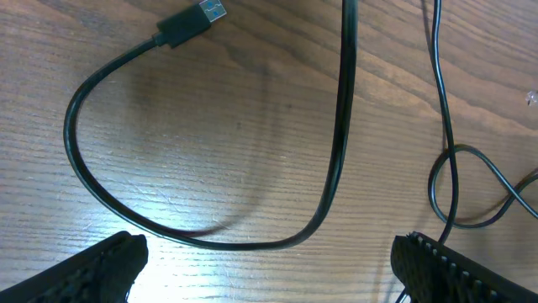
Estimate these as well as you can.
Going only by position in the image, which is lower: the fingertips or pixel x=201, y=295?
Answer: In the image, pixel x=201, y=295 appears lower than the fingertips.
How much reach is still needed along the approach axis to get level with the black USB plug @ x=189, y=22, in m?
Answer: Approximately 0.104 m.
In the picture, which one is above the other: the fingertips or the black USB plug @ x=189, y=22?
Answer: The black USB plug @ x=189, y=22 appears above the fingertips in the picture.
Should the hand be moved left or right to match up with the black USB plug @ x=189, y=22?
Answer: The answer is left.
